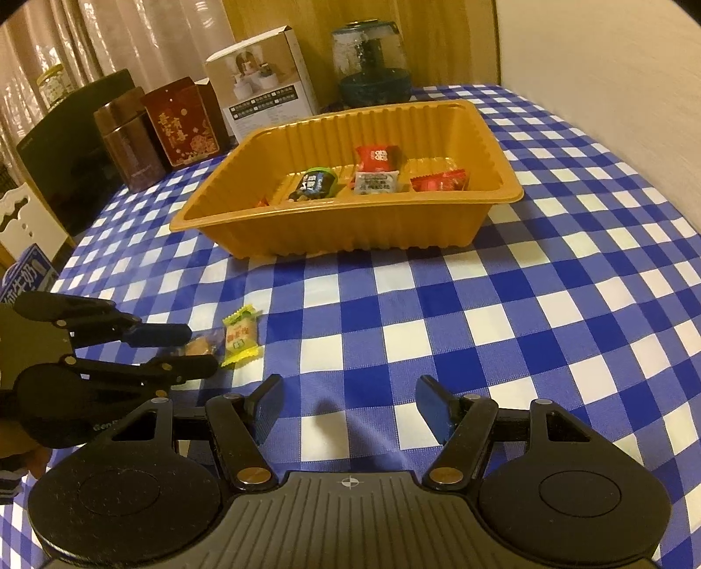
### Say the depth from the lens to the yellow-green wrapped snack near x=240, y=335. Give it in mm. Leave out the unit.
223

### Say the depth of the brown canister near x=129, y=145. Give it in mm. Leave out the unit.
440

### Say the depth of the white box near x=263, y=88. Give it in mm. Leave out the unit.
406

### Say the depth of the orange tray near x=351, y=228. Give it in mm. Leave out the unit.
238

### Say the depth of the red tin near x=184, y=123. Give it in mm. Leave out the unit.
452

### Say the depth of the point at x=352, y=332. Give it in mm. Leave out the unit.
216

